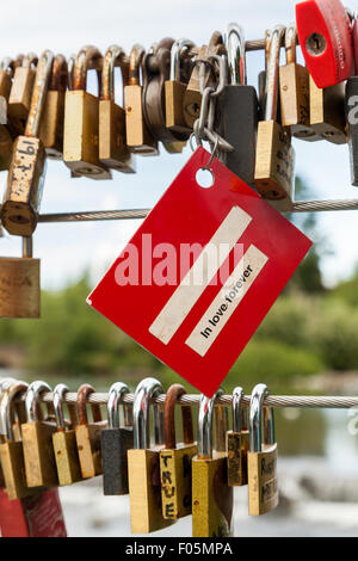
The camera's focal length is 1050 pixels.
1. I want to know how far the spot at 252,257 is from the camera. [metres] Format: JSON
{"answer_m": 0.446}
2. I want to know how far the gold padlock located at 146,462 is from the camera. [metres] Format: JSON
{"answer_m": 0.476}
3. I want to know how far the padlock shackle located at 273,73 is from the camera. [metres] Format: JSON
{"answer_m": 0.472}
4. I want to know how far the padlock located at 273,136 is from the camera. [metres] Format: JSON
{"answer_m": 0.458}
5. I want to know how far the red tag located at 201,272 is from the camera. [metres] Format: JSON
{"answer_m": 0.442}
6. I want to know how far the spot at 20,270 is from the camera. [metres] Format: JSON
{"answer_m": 0.537}
